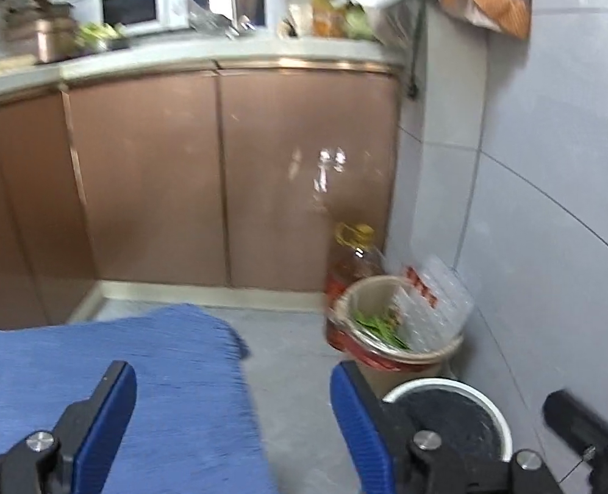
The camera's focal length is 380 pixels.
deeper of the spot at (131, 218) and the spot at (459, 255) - The spot at (131, 218).
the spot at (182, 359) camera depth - 35.9 centimeters.
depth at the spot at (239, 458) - 26.8 centimeters.
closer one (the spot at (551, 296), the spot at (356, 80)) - The spot at (551, 296).
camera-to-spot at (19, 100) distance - 64.9 centimeters.
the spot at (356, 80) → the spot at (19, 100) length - 82.1 centimeters.
